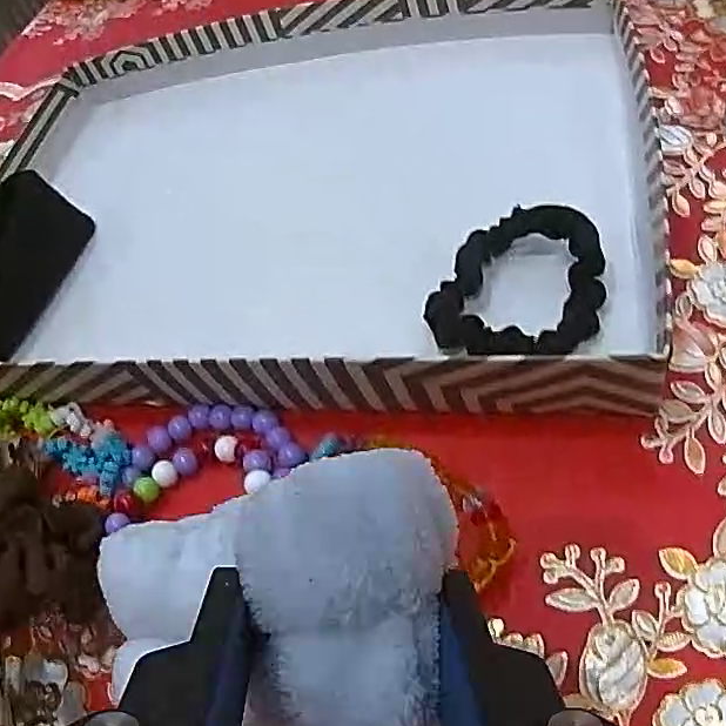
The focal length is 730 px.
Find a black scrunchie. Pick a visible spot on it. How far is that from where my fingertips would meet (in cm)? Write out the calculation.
Where the fingertips would meet: at (332, 606), depth ≈ 12.9 cm
Black scrunchie: at (458, 334), depth ≈ 24.5 cm
Ahead = object depth - fingertip depth = 24.5 - 12.9 = 11.6 cm
Right of the fingertips ≈ 4.4 cm
Down from the fingertips ≈ -6.1 cm
Distance = √(ahead² + right² + down²) = √(11.6² + 4.4² + (-6.1)²) = 13.8 cm
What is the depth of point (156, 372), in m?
0.25
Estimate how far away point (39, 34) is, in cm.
54.5
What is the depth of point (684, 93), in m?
0.28
